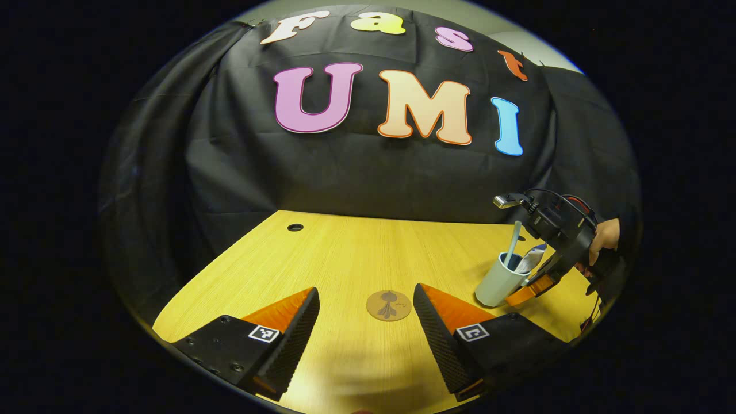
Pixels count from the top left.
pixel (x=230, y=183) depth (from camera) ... 55.2 centimetres.
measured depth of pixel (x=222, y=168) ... 52.1 centimetres.
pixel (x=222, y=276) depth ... 27.0 centimetres.
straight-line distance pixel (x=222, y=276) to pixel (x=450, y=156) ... 78.3 centimetres.
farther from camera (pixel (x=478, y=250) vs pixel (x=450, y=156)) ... Pixel (x=450, y=156).
